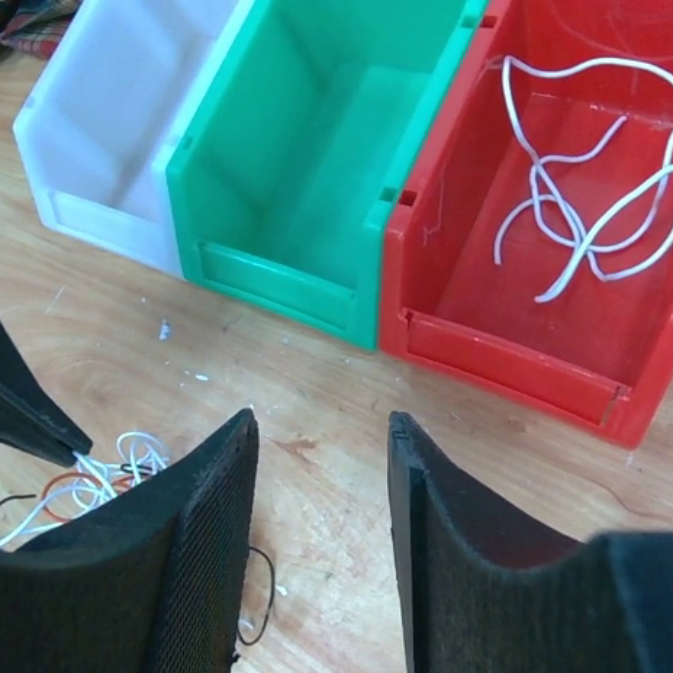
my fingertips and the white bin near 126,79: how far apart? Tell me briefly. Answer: About 34.0 centimetres straight-line.
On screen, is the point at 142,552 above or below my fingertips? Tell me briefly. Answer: In the photo, the point at 142,552 is below the fingertips.
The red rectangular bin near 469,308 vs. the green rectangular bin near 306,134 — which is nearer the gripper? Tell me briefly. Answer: It's the red rectangular bin.
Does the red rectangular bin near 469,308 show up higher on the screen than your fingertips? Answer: Yes.
